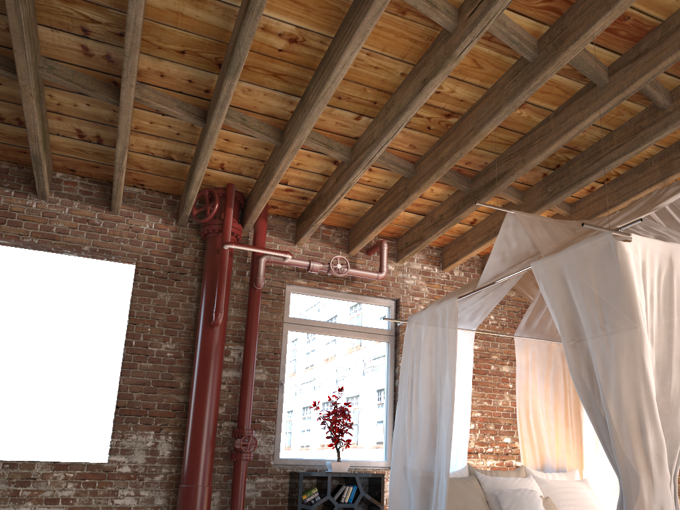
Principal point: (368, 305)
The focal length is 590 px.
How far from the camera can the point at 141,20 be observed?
3.20m

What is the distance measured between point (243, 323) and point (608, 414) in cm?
368

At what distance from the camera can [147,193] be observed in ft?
18.1

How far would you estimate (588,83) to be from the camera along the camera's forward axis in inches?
160

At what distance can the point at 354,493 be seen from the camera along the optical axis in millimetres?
5416

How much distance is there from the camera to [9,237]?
496 cm

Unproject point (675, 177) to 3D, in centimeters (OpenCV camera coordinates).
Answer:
(247, -104, 475)

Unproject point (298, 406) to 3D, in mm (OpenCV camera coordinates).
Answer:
(-692, 995, 5769)

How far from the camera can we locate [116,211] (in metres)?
5.34

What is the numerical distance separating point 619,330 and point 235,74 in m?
2.67

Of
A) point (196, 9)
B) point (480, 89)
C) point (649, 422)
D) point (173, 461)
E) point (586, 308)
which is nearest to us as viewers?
point (649, 422)

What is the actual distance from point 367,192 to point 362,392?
2044 millimetres

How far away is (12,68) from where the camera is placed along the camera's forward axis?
12.6ft

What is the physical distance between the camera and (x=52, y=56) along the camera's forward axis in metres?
3.83

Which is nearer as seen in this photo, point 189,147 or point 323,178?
point 189,147

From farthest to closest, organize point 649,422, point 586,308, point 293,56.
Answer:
point 293,56 > point 586,308 > point 649,422

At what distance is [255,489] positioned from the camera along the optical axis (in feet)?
17.5

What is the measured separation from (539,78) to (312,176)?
2288 millimetres

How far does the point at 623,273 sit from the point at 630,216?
0.60 m

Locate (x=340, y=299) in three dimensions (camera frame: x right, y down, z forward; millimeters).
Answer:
(-300, -69, 6219)

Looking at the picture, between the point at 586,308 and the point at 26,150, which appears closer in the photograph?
the point at 586,308

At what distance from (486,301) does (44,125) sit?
369 cm

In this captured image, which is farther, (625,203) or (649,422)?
(625,203)
